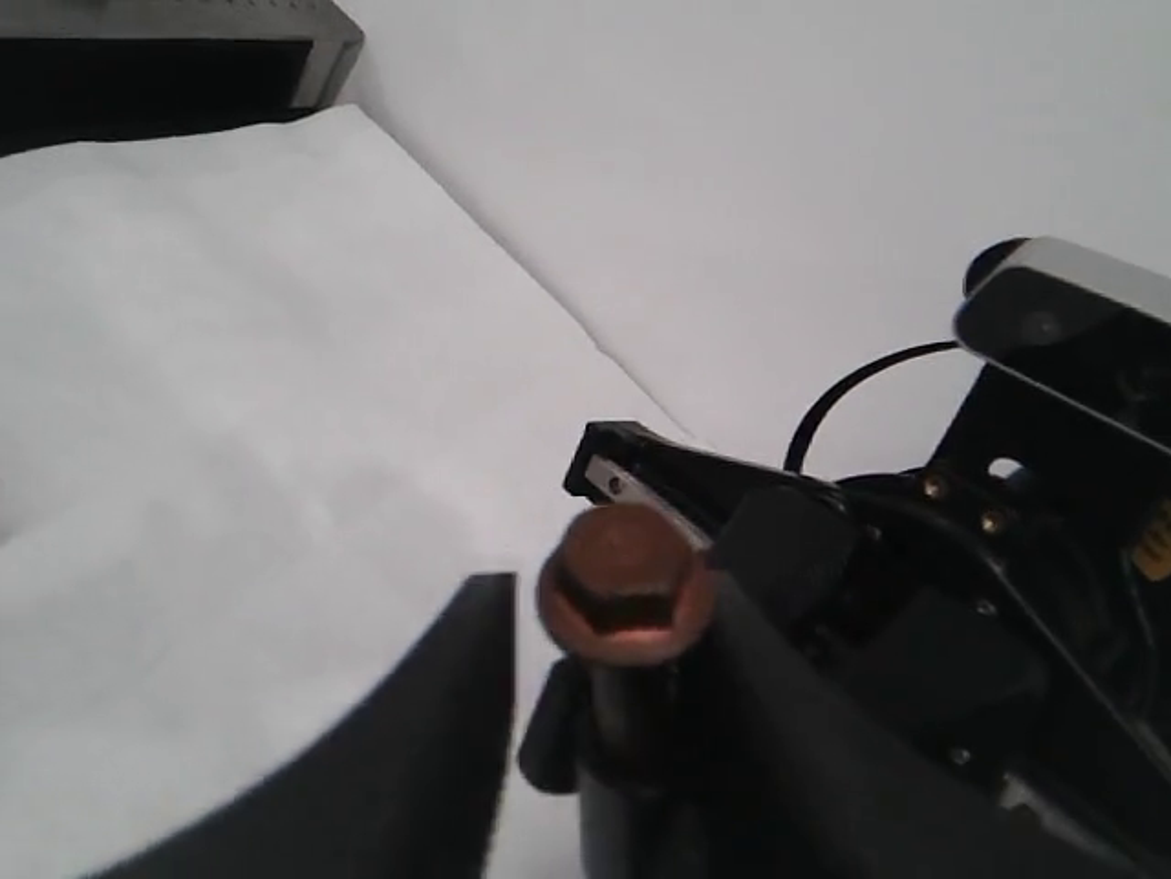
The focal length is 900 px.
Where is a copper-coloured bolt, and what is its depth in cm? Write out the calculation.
Position in the image: (624, 590)
Opposite edges: (565, 535), (682, 652)
Size in pixels = √((682 − 565)² + (652 − 535)²) = 165 px
Physical size ≈ 1.7 cm
Distance from the camera = focal length × physical size ÷ size in pixels = 900 × 1.7 ÷ 165 = 9.3 cm
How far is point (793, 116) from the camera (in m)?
0.627
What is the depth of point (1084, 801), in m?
0.187
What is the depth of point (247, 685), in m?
0.426
